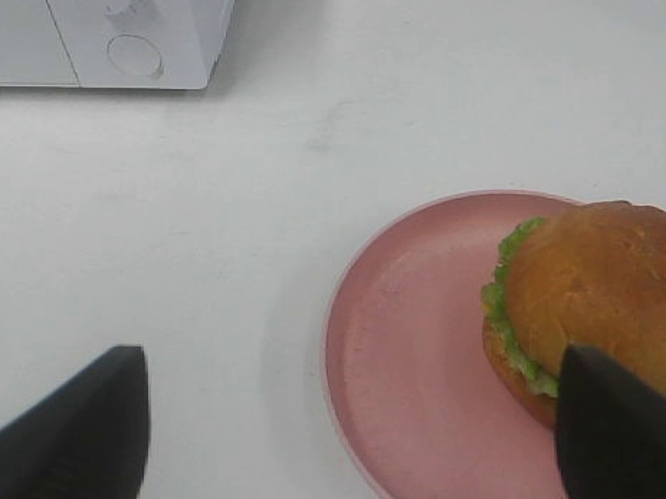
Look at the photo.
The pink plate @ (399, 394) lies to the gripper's right.
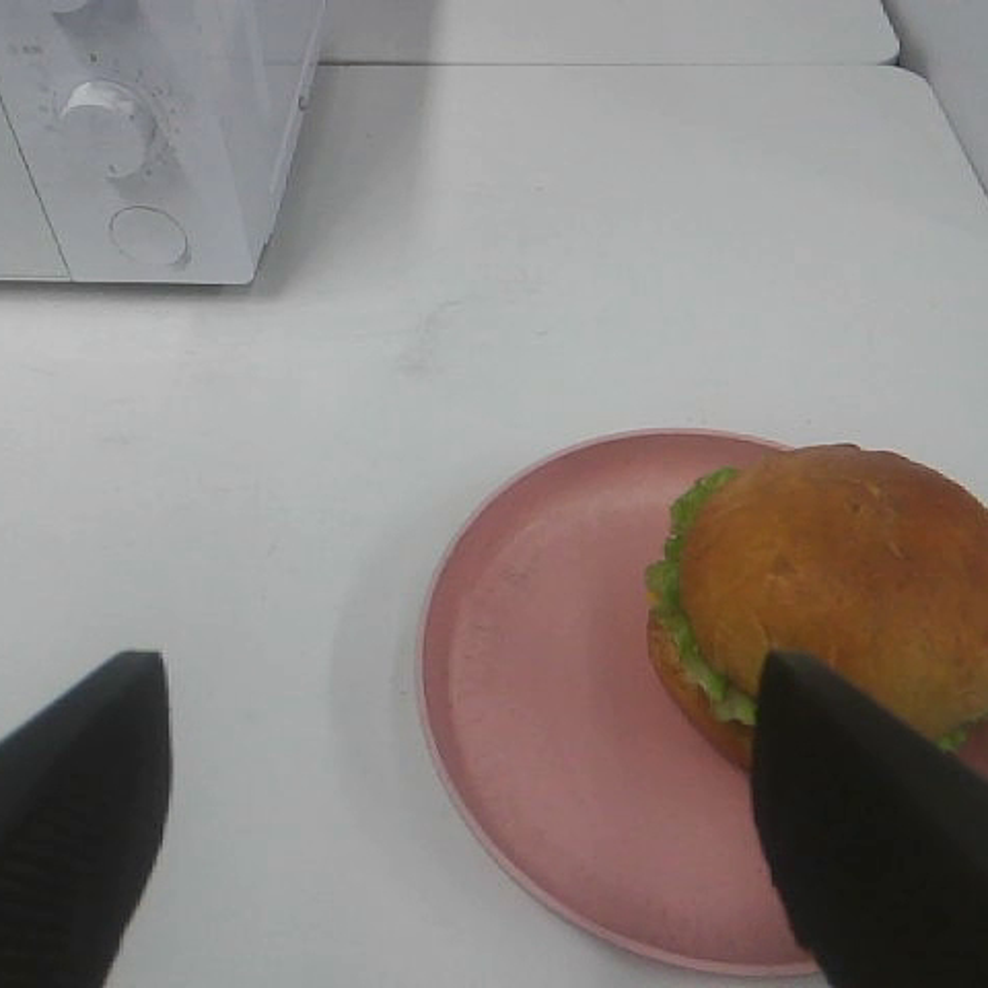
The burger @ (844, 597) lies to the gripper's right.
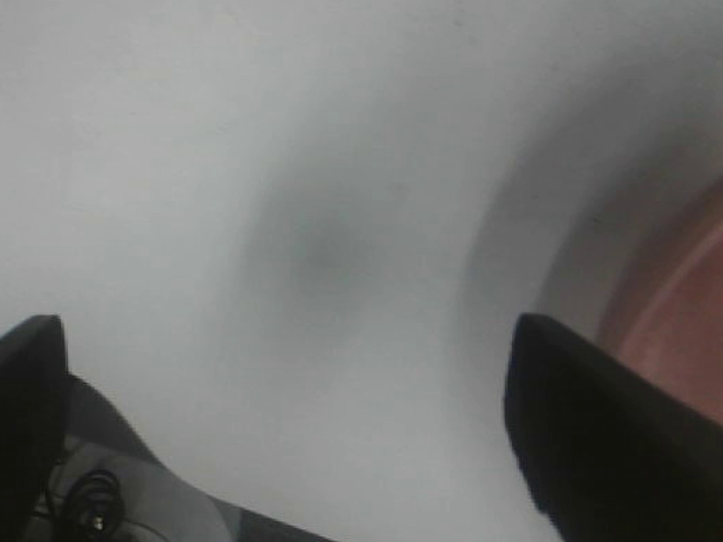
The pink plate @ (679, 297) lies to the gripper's right.
